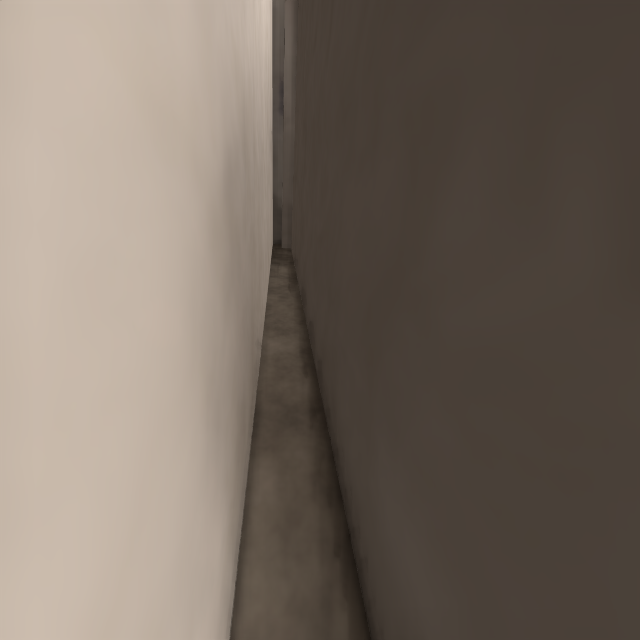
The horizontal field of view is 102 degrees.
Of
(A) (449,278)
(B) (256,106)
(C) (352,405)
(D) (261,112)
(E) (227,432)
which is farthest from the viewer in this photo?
(D) (261,112)

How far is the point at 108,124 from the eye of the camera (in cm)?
14.5

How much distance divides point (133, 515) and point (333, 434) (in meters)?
0.84

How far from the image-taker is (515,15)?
226mm

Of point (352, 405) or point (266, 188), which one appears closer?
point (352, 405)

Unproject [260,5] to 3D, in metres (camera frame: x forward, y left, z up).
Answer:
(1.258, 0.292, 1.541)

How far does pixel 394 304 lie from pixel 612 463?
1.062 feet

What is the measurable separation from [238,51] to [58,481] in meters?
0.85

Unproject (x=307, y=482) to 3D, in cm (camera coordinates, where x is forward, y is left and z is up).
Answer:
(83.5, 4.1, -52.9)

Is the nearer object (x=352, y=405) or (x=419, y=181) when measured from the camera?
(x=419, y=181)

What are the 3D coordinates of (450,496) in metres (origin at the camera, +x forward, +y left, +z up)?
(0.306, -0.156, -0.210)

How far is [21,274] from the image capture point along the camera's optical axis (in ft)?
0.32

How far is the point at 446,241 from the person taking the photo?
0.32 meters

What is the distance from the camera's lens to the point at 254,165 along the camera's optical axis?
101.2 cm

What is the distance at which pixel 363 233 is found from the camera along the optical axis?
0.63 meters

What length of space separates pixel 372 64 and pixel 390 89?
6.68 inches

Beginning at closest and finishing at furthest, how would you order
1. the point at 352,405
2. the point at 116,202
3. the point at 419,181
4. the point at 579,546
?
the point at 116,202 → the point at 579,546 → the point at 419,181 → the point at 352,405

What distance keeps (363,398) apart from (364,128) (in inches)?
25.78

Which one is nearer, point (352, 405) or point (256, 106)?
point (352, 405)

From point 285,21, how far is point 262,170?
294.2 cm

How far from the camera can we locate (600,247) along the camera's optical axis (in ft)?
0.54

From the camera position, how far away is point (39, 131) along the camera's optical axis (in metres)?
0.10

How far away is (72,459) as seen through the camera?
0.398 ft
